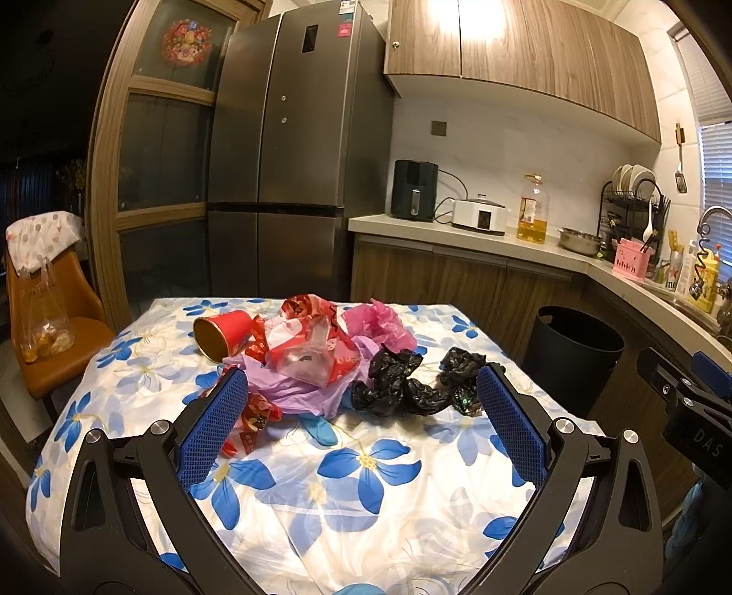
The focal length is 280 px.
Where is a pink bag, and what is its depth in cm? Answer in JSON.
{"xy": [374, 321], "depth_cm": 44.4}
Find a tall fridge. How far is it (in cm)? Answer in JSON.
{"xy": [301, 135], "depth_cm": 90.8}
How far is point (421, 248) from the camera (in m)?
1.035
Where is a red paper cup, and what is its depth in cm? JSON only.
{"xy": [222, 335], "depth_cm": 34.8}
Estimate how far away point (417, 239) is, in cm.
102.0
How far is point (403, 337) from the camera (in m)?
0.425
